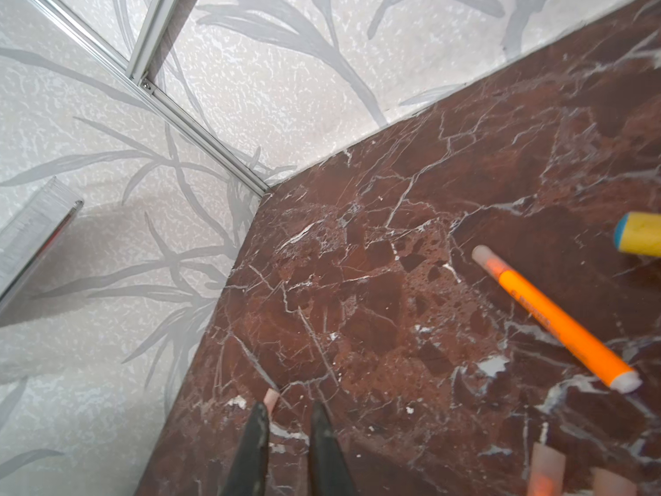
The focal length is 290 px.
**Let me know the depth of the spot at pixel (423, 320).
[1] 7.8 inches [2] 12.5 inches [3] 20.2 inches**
[2]

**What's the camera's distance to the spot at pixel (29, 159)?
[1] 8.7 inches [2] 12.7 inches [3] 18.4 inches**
[3]

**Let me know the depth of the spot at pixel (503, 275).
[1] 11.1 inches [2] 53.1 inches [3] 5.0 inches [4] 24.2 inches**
[1]

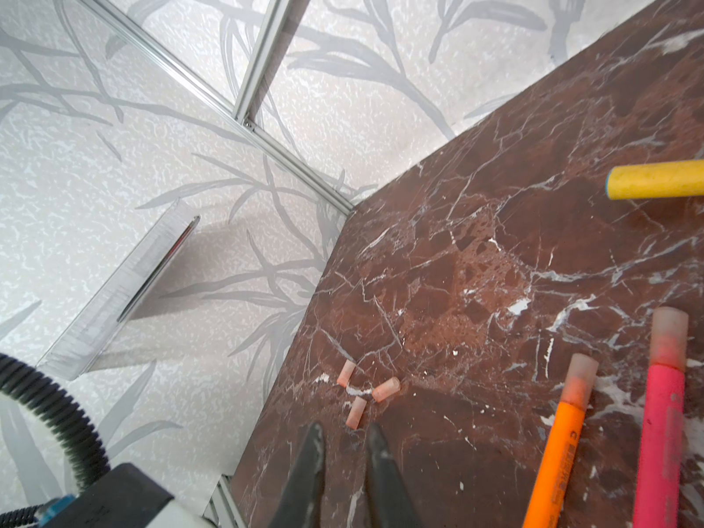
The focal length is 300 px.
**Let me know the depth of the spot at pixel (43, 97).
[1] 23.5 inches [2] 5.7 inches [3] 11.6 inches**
[1]

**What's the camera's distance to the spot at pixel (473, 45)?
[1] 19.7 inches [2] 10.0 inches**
[1]

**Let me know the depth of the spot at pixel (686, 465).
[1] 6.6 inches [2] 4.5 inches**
[1]

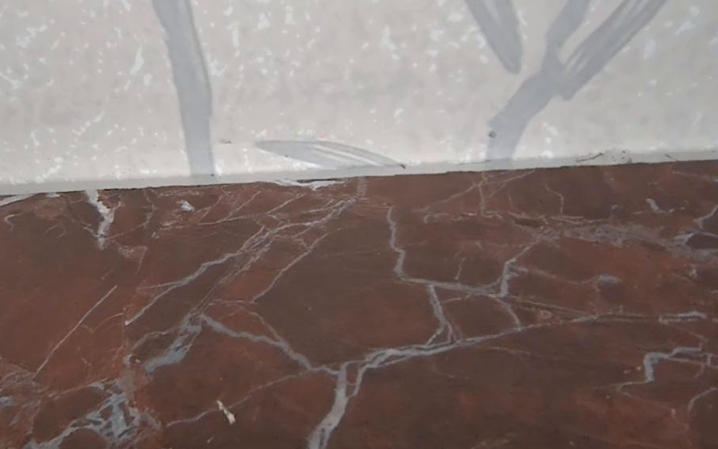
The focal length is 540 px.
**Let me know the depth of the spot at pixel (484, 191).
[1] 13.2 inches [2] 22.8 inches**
[1]

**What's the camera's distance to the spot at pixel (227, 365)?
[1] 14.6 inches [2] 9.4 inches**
[2]

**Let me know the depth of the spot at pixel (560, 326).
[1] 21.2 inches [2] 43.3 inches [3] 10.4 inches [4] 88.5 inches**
[3]

